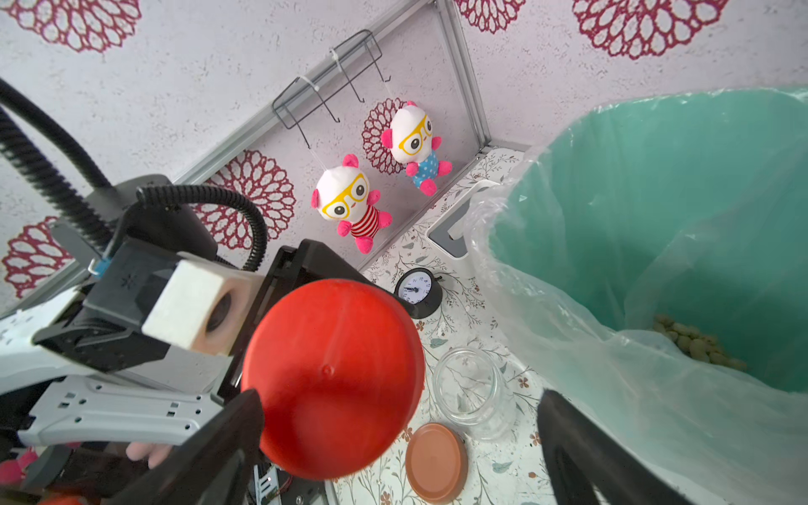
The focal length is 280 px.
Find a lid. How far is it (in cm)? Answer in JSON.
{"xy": [436, 461], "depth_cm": 37.1}
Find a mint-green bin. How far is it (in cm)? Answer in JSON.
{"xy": [649, 218], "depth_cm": 30.3}
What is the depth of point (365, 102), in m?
0.64
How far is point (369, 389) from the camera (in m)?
0.09
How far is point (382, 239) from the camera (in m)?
0.73
